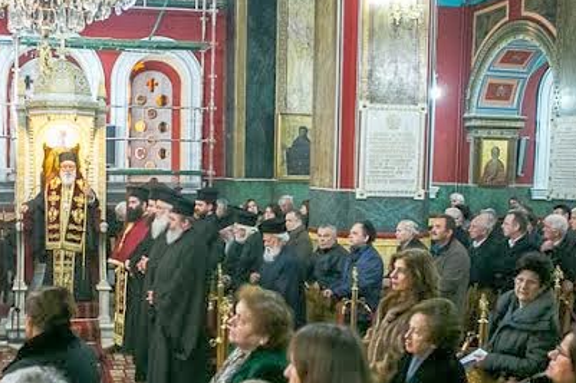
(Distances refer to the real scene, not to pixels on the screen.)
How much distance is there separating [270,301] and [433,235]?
4450 mm

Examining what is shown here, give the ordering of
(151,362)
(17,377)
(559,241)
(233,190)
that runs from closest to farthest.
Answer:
1. (17,377)
2. (151,362)
3. (559,241)
4. (233,190)

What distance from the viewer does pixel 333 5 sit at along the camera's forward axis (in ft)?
35.8

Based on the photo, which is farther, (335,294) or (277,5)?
(277,5)

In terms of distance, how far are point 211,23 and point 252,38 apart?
94cm

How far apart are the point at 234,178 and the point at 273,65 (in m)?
2.28

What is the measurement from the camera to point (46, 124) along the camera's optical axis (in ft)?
34.0

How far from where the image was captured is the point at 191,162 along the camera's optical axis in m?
18.0

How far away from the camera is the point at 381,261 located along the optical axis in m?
7.95

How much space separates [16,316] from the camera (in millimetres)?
9397

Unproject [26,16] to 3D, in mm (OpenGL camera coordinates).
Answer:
(-2837, 1908, -9529)

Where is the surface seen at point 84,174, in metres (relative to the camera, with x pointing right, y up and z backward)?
(-2.41, 0.21, -10.32)

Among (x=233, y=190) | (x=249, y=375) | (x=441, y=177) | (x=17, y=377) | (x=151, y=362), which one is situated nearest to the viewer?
(x=17, y=377)

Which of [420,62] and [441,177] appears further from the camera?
[441,177]

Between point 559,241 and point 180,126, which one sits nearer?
point 559,241

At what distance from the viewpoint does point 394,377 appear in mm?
4355

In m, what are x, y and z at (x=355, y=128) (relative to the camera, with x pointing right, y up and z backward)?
(0.78, 0.74, -10.72)

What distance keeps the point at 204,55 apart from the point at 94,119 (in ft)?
25.7

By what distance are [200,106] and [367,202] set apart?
7.98 metres

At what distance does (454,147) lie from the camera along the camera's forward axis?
20.3 m

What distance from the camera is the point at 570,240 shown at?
9860mm

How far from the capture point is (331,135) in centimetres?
1085

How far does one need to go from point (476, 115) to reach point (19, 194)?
470 inches
